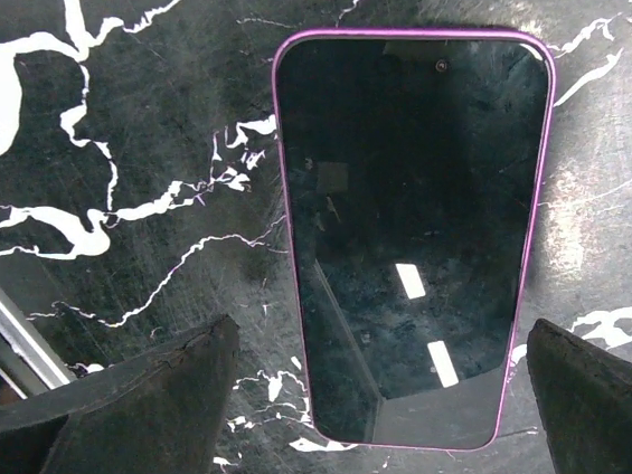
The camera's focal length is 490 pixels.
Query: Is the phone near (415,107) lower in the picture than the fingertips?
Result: No.
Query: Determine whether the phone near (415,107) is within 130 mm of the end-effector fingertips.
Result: Yes.
